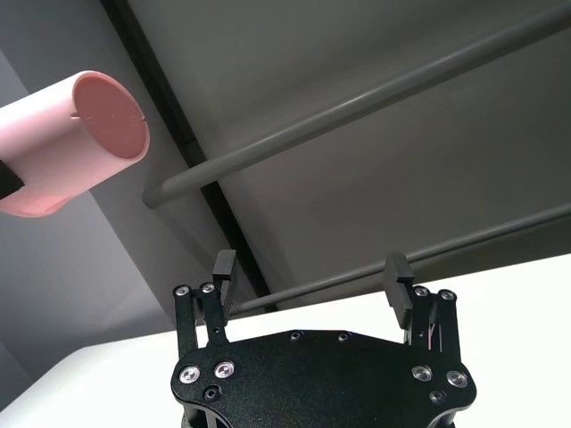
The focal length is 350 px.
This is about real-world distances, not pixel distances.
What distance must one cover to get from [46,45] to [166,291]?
55.0 cm

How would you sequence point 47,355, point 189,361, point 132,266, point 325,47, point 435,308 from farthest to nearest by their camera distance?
point 47,355
point 325,47
point 132,266
point 435,308
point 189,361

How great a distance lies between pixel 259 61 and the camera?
856 millimetres

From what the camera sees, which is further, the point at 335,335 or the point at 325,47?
the point at 325,47

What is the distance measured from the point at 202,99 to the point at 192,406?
92.2 cm

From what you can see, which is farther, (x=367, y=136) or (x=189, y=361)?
(x=367, y=136)

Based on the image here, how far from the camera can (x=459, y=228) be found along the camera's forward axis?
0.921 meters

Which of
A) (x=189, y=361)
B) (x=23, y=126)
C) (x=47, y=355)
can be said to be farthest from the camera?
(x=47, y=355)

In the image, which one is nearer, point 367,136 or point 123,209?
point 123,209

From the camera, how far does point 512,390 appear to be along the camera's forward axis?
278mm

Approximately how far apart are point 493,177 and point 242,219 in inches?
26.51

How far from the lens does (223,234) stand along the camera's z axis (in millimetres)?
1073

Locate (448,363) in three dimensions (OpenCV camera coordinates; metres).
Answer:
(0.052, 0.047, 0.112)

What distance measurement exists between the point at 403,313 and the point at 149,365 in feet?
1.798

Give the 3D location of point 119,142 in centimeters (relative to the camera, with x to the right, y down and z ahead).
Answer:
(-9.4, -4.2, 19.5)

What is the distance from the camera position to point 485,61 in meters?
0.597

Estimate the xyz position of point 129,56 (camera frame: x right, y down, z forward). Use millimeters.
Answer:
(-423, -433, 935)

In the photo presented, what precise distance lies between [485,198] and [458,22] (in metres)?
0.415

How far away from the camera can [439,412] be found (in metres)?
0.098

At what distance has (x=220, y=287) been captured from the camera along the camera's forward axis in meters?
0.152

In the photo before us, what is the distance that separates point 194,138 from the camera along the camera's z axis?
1023mm

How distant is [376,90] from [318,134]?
0.135 m

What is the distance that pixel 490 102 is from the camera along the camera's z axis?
0.796 metres
